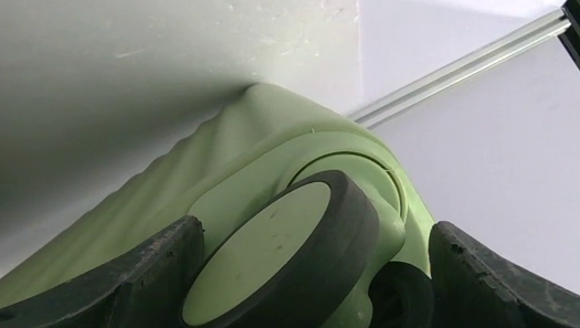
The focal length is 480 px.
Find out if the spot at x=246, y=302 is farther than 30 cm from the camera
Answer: No.
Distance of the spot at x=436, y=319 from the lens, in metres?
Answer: Approximately 0.111 m.
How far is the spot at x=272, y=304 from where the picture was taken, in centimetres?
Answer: 10.4 cm from the camera.
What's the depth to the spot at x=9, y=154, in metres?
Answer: The depth is 0.424 m.
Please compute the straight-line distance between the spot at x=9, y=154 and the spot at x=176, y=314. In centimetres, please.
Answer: Roughly 37.4 cm.
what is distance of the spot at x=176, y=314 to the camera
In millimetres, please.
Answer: Looks like 120 mm.
